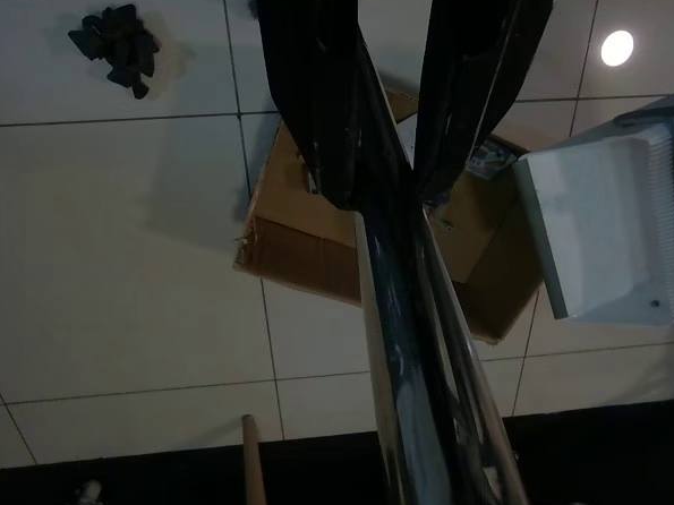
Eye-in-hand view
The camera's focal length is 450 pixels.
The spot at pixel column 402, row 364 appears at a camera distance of three inches.
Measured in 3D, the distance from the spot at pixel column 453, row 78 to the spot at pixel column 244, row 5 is twenty-five inches.
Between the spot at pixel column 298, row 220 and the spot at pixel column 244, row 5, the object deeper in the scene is the spot at pixel column 298, row 220.
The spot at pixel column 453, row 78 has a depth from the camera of three inches.
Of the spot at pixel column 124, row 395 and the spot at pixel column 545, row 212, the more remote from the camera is the spot at pixel column 124, row 395.
